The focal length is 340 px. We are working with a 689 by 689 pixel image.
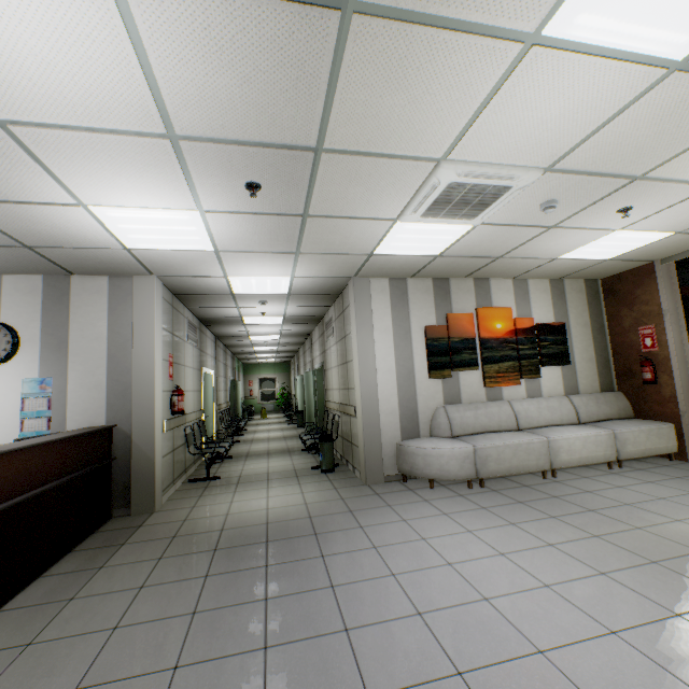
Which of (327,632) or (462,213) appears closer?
(327,632)

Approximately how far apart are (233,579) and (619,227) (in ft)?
18.9

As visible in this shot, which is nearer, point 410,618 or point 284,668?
point 284,668

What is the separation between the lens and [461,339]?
5.89 metres

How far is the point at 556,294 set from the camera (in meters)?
6.52

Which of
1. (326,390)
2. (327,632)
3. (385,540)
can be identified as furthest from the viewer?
(326,390)

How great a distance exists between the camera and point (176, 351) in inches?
239

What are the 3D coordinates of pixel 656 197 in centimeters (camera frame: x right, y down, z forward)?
(327, -154, 362)

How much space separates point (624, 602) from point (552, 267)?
194 inches

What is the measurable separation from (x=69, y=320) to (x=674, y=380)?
9214 millimetres

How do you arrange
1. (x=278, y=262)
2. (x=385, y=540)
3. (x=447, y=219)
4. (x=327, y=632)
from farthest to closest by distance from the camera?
1. (x=278, y=262)
2. (x=447, y=219)
3. (x=385, y=540)
4. (x=327, y=632)

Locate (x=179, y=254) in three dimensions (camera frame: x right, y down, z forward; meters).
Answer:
(-2.07, -1.13, 4.32)

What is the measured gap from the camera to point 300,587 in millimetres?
2688

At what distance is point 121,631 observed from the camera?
2.31m

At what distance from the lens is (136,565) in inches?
126

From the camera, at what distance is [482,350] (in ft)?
19.5

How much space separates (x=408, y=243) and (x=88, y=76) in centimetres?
339

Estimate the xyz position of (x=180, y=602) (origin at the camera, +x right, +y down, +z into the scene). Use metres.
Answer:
(-1.23, 1.94, 2.59)

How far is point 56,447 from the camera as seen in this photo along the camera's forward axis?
344 centimetres

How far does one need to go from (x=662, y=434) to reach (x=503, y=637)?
5433 mm

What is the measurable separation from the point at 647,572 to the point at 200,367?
26.6ft

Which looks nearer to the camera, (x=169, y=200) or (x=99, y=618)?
(x=99, y=618)

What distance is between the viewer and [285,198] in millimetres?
3197
